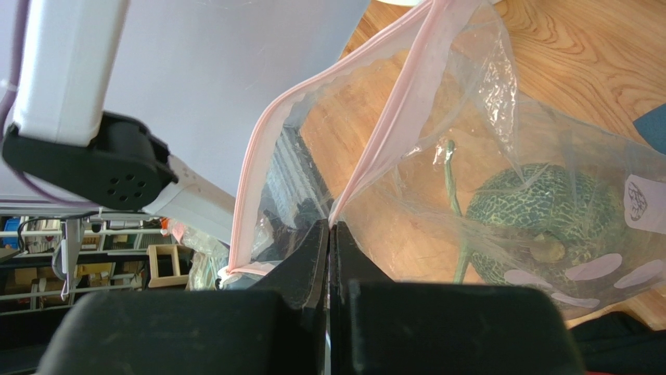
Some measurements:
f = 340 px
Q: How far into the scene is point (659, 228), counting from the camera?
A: 274 millimeters
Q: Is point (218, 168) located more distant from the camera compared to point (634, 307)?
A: yep
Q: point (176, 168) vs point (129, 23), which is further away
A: point (129, 23)
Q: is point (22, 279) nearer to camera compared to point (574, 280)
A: nope
